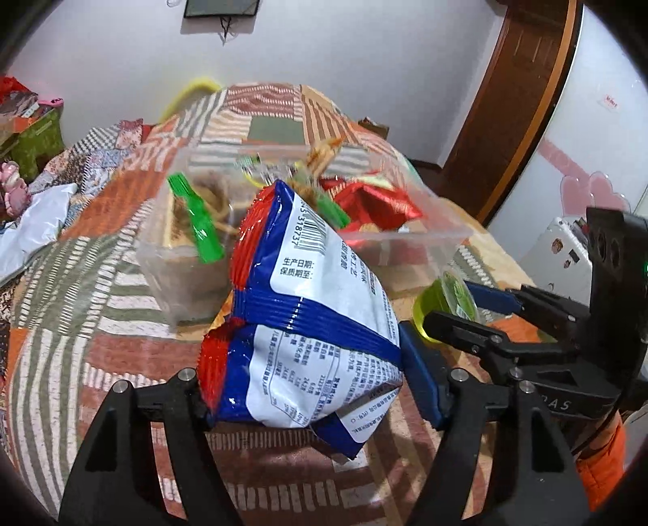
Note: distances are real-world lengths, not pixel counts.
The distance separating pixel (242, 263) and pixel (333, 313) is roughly 33 mm.
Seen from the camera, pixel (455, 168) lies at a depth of 1991 mm.
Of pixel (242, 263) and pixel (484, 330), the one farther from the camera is pixel (484, 330).
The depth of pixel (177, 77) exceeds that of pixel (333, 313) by 859 mm.
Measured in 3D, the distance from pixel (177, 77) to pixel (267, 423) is 1623 mm.
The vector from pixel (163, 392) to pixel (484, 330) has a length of 154 mm.
